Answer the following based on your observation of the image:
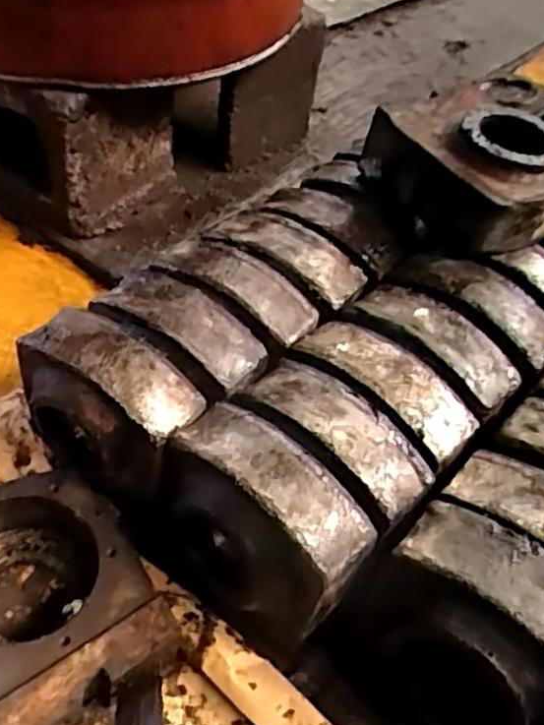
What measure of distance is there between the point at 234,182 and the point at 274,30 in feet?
0.723

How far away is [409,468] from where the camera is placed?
50.0 cm

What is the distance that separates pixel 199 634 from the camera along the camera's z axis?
52.4 centimetres

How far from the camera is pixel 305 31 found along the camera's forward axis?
920 millimetres

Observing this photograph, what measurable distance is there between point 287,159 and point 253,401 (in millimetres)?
606

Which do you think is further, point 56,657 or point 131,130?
point 131,130

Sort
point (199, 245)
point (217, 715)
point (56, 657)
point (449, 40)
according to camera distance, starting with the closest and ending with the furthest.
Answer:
point (56, 657) < point (217, 715) < point (199, 245) < point (449, 40)

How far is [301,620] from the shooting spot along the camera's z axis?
1.553 ft

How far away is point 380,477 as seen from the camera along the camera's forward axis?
487 millimetres

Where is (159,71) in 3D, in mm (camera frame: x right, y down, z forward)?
(-124, -319, 745)

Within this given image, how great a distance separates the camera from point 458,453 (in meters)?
0.526

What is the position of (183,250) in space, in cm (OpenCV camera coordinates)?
(-8.3, -10.4, 62.8)

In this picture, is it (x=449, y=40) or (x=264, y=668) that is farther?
(x=449, y=40)

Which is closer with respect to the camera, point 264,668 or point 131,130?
point 264,668

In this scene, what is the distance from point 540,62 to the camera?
1280mm

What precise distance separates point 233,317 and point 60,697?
0.314 m

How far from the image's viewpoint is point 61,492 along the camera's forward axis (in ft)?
1.767

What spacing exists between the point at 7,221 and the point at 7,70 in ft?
0.755

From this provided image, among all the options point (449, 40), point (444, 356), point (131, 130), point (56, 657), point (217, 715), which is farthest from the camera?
point (449, 40)

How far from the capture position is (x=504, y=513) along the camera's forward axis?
18.63 inches

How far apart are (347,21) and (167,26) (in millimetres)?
711

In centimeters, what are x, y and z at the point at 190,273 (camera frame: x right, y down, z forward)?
(-7.3, -7.9, 60.0)

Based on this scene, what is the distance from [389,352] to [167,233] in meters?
0.416
